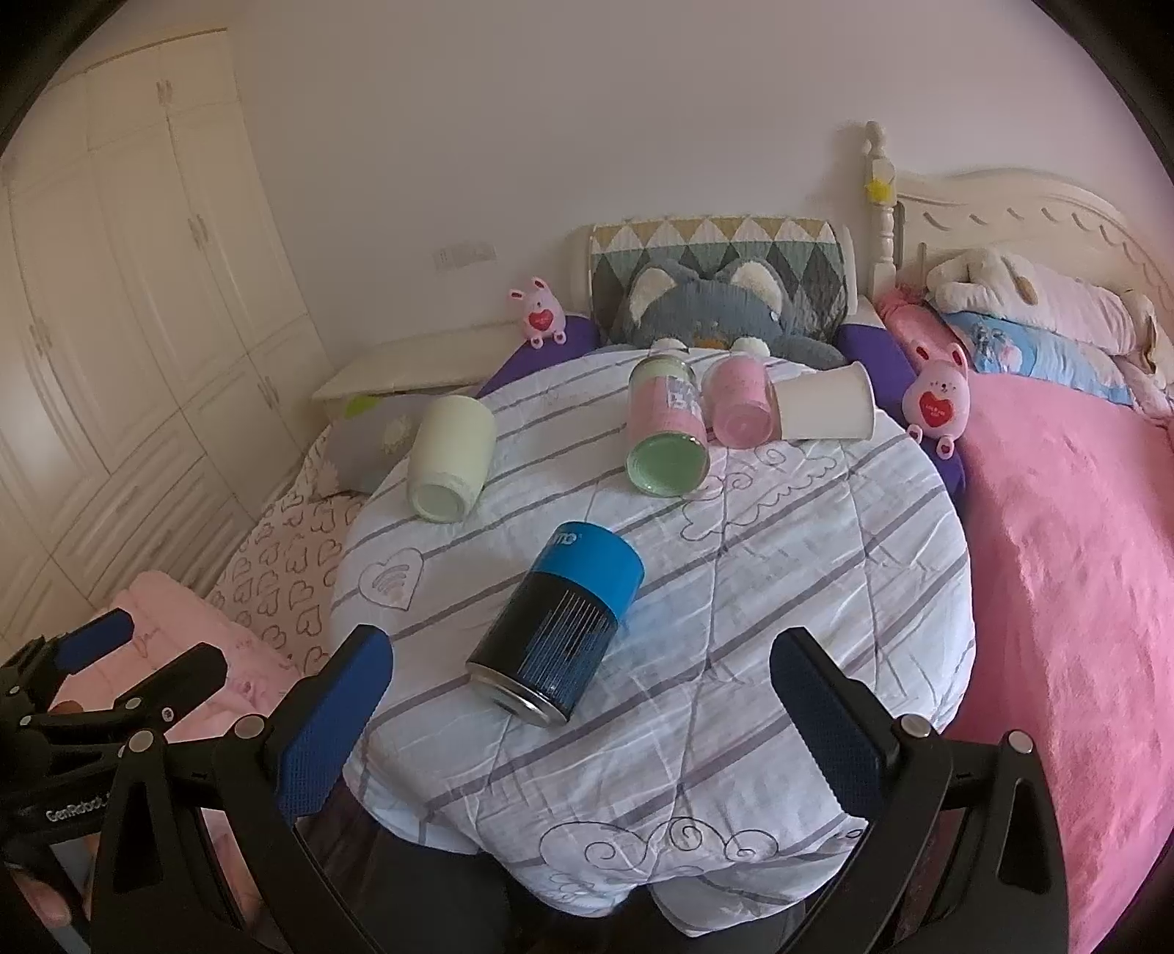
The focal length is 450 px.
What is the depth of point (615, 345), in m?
1.028
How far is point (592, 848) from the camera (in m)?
0.190
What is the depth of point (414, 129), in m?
1.060
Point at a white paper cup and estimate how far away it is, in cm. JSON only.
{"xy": [833, 405], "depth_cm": 34.5}
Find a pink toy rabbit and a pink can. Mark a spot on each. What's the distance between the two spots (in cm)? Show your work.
Pink toy rabbit: pixel (544, 319), depth ≈ 101.4 cm
Pink can: pixel (666, 422), depth ≈ 34.1 cm
Difference in the image plane ≈ 40.1 cm
Depth difference = 101.4 - 34.1 = 67.3 cm
Distance = √(difference in the image plane² + depth difference²) = √(40.1² + 67.3²) = 78.3 cm
